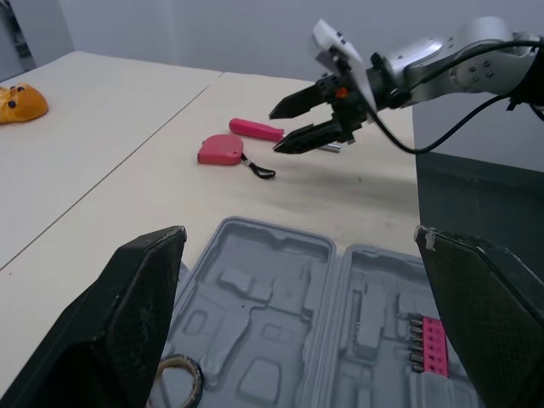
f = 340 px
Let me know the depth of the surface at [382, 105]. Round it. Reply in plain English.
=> Roughly 35 cm from the viewpoint.
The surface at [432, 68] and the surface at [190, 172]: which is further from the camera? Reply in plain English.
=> The surface at [190, 172] is deeper.
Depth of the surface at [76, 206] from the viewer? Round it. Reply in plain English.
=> Close to 40 cm.
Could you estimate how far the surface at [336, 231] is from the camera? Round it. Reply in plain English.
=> The surface at [336, 231] sits about 36 cm away.
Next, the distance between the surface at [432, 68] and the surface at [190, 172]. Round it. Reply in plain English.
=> Somewhere around 31 cm.
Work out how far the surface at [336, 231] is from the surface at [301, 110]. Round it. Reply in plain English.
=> ~15 cm
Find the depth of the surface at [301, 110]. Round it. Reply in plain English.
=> Depth: 39 cm.
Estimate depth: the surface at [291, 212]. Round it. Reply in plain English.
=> The camera is 39 cm from the surface at [291, 212].
